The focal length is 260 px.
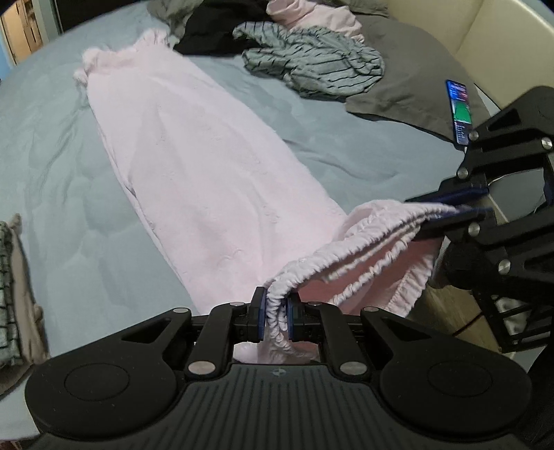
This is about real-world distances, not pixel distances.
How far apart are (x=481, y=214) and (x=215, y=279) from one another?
0.781 ft

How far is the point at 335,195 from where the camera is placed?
1.171 feet

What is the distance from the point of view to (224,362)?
0.203 ft

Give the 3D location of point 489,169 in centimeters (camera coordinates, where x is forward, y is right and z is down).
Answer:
(10.8, 12.0, -3.6)

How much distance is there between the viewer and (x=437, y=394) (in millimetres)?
43

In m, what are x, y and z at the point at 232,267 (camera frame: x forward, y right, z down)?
(0.264, -0.048, 0.037)

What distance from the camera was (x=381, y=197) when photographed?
0.369m

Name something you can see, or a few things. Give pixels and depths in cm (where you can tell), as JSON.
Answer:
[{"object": "bed", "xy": [52, 138]}, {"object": "pink trousers", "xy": [208, 166], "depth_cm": 31.0}]

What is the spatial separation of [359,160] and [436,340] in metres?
0.380

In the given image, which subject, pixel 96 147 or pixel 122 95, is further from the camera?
pixel 122 95

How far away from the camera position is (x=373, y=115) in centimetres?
46.4

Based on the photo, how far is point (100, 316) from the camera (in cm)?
24.3

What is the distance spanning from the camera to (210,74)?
47.3 cm

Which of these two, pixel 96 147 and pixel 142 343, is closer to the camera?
pixel 142 343

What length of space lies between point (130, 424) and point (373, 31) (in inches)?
37.88

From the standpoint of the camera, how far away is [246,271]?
265 mm

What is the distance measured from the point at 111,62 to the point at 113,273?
0.536 metres

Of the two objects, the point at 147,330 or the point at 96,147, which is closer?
the point at 147,330
